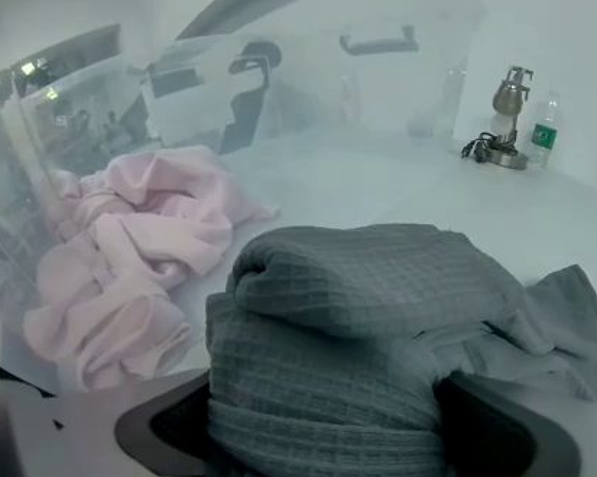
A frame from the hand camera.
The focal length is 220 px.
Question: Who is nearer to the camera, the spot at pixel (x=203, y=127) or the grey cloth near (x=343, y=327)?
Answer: the grey cloth near (x=343, y=327)

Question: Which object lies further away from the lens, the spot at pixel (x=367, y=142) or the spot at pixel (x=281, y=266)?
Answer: the spot at pixel (x=367, y=142)

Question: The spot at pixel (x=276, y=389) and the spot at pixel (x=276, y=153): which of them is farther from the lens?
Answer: the spot at pixel (x=276, y=153)

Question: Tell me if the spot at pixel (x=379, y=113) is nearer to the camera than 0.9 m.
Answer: yes

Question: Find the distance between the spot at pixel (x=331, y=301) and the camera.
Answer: 0.067 m

